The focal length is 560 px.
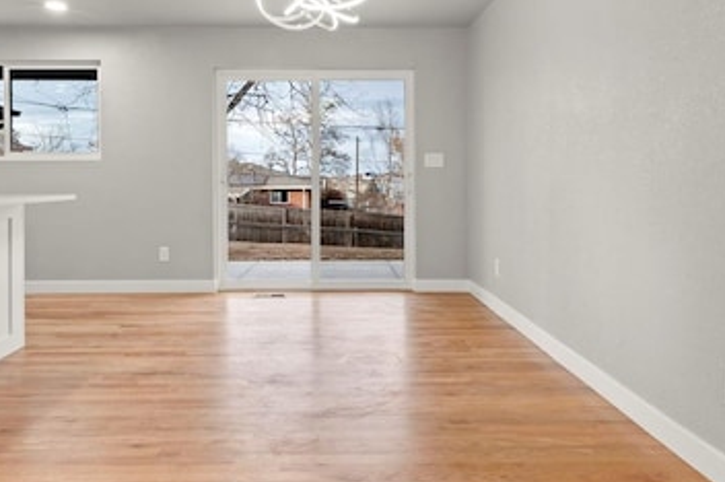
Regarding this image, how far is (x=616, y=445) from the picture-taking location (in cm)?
230

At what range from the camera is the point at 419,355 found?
3414 millimetres

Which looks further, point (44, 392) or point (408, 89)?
point (408, 89)

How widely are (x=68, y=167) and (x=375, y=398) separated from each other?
400 cm

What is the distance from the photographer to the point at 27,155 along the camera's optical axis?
201 inches

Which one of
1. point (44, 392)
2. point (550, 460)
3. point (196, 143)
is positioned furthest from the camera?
point (196, 143)

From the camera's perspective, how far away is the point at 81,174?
16.9 feet

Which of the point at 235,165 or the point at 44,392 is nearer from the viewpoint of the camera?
the point at 44,392

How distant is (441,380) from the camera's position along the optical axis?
3.01m

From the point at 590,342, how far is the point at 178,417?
79.8 inches

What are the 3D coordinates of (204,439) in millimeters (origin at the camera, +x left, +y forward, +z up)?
(636, 2282, -777)

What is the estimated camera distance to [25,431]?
2334 millimetres

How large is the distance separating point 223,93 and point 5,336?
285cm

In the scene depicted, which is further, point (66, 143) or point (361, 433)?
point (66, 143)

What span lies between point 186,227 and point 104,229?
0.78 metres

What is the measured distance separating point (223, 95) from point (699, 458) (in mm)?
4527

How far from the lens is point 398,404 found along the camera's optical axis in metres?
2.66

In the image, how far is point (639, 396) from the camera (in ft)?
8.19

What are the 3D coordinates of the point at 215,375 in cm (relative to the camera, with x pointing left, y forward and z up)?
(80, 303, -70)

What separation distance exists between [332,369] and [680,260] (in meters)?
1.78

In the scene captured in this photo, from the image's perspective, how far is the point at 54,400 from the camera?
105 inches

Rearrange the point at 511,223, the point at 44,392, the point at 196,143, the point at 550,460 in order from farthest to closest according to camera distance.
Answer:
the point at 196,143 > the point at 511,223 > the point at 44,392 > the point at 550,460

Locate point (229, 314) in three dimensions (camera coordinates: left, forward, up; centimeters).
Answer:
(106, 443, -56)
